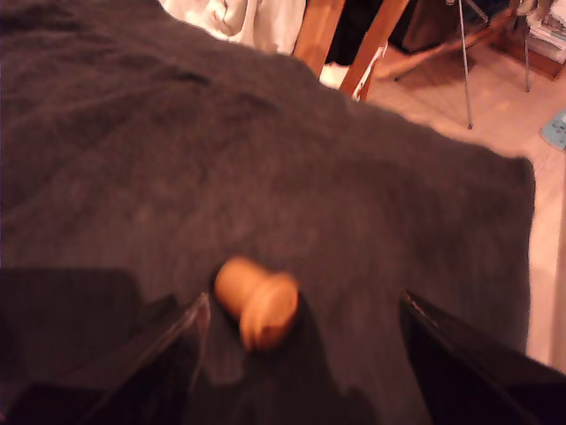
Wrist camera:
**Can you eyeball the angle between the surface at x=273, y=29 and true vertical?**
5°

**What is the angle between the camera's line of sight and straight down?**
41°

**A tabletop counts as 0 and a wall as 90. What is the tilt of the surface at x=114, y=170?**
0°

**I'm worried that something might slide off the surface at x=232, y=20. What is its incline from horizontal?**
88°

